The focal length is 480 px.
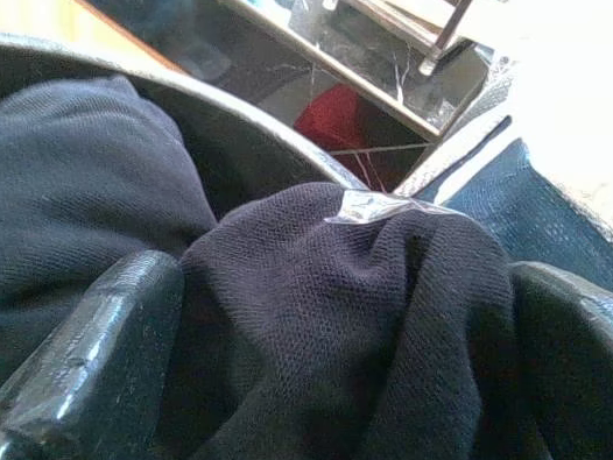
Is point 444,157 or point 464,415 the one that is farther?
point 444,157

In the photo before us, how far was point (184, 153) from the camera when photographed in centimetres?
14.8

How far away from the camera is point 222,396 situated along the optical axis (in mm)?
96

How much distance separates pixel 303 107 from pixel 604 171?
289 millimetres

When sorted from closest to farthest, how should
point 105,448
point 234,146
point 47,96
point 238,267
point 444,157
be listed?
point 105,448
point 238,267
point 47,96
point 234,146
point 444,157

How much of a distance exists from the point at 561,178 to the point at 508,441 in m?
0.233

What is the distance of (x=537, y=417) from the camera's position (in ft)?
0.276

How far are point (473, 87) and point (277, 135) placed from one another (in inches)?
13.87

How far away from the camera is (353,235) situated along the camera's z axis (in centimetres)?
9.5

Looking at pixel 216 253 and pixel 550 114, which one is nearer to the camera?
pixel 216 253

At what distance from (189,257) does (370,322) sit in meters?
0.044

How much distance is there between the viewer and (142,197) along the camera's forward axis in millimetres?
124

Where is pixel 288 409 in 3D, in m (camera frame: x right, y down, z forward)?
(-0.003, 0.030, 0.081)

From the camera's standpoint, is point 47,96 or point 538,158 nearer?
point 47,96

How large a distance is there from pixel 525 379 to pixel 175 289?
69mm

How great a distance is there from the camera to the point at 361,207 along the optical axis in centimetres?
10.3

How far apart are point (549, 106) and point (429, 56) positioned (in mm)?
213

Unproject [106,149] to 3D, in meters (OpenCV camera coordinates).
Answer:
(-0.052, -0.021, 0.123)

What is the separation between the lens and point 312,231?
9.9cm

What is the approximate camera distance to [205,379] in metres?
0.098

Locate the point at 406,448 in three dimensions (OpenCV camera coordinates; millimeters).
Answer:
(15, 34, 74)

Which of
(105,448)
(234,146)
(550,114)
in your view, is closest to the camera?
(105,448)

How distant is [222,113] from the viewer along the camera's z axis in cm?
19.6
